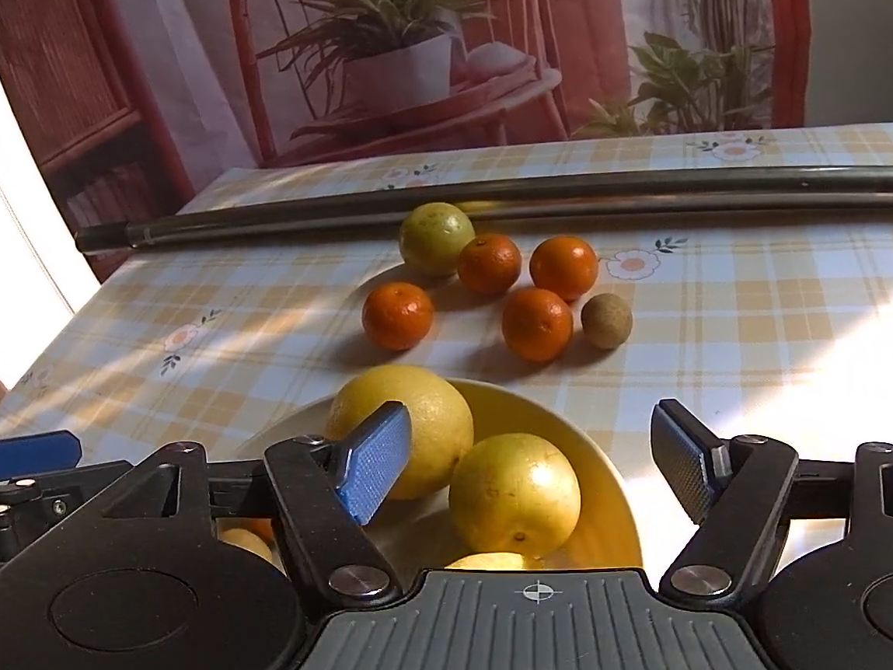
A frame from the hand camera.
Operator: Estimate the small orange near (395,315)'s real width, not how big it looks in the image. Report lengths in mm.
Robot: 39 millimeters
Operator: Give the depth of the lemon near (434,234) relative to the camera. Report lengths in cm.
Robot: 34.7 centimeters
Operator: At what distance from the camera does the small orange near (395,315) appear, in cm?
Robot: 30.3 centimeters
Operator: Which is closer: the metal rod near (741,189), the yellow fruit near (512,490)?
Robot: the yellow fruit
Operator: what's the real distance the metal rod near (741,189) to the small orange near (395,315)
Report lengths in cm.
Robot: 22.2 centimeters
